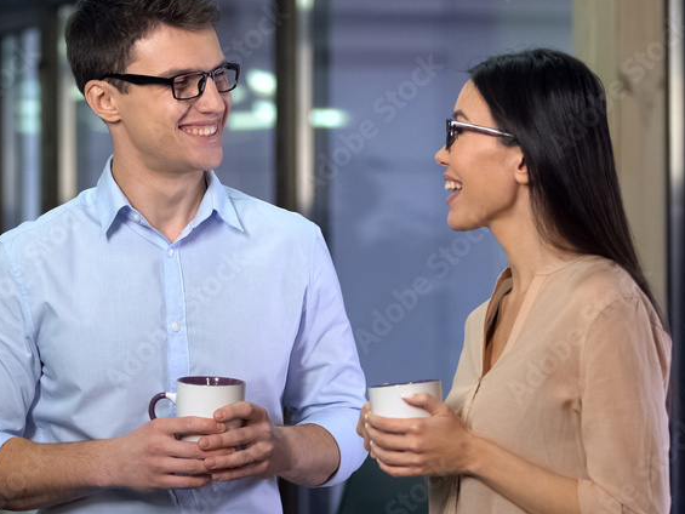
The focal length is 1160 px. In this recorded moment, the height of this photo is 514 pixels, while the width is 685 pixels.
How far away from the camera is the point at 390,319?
4.03 m

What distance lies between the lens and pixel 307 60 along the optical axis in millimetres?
4357

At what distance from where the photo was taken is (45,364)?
5.41ft

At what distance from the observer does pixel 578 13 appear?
3.08 meters

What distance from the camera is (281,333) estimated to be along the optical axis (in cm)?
173

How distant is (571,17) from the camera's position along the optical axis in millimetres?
3485

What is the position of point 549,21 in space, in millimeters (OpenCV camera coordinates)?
(623, -710, 3539)

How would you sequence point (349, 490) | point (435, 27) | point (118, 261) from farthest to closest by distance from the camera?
point (435, 27) → point (349, 490) → point (118, 261)

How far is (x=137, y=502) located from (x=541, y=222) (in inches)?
26.5

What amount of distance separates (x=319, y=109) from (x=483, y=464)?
3.05 metres

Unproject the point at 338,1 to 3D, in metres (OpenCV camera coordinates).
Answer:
(-0.01, -0.94, 4.28)

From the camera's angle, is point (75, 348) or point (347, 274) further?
point (347, 274)

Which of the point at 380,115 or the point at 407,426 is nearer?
the point at 407,426

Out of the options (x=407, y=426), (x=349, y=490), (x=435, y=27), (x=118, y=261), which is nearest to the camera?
(x=407, y=426)

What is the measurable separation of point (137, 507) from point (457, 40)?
101 inches

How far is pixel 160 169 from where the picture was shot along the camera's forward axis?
1725mm

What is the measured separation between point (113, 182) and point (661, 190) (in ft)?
5.79

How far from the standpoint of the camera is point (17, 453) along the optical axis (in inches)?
60.6

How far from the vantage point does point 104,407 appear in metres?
1.62

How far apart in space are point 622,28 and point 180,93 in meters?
1.62

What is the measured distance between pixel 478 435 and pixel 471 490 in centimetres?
8

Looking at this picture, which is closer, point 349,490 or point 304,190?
point 349,490

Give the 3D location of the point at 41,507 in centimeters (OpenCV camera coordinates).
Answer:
(-42, 35, 161)
